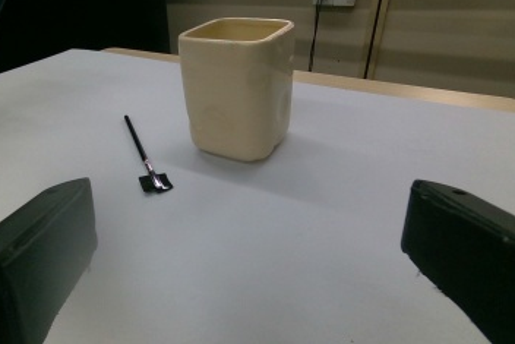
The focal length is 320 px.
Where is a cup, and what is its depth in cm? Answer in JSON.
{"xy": [236, 87], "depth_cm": 24.7}
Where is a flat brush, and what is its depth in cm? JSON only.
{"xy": [145, 158], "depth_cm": 30.7}
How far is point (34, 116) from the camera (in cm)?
41.6
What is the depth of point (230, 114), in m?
0.26
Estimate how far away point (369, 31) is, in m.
1.30
